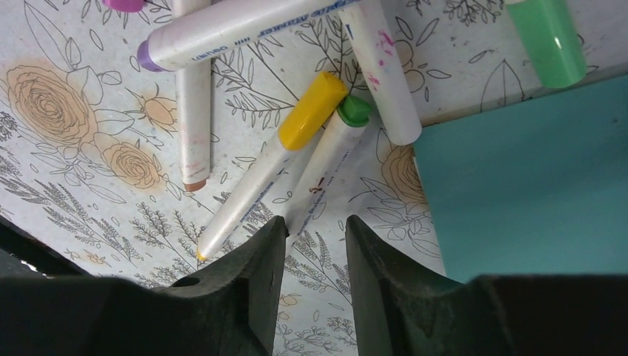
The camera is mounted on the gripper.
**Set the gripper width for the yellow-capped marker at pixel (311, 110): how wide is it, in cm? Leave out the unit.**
1.2

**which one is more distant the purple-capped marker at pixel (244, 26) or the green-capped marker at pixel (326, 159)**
green-capped marker

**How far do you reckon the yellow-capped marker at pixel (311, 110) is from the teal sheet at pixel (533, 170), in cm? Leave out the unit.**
8.8

